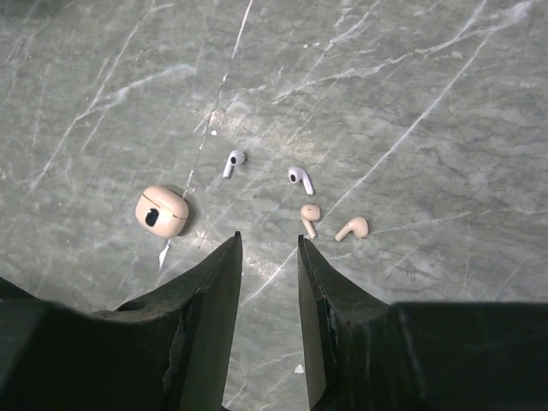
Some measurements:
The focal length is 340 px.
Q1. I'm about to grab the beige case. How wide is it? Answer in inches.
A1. 2.1 inches

